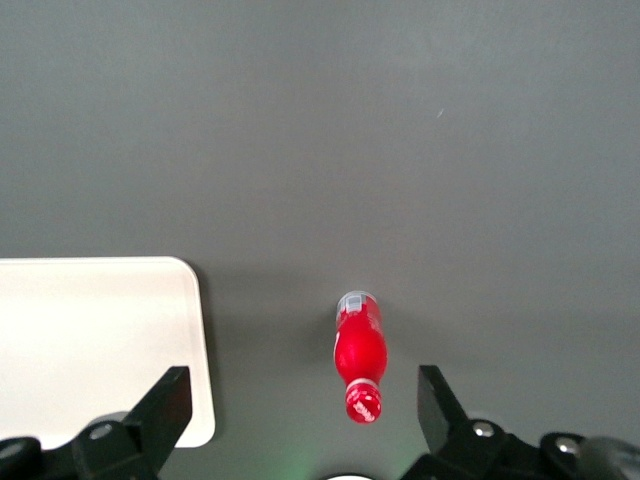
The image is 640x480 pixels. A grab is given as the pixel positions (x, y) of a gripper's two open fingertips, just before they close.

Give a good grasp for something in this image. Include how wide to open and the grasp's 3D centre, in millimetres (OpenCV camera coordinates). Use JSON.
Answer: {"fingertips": [[333, 411], [389, 364]], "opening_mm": 65, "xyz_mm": [31, 126, 326]}

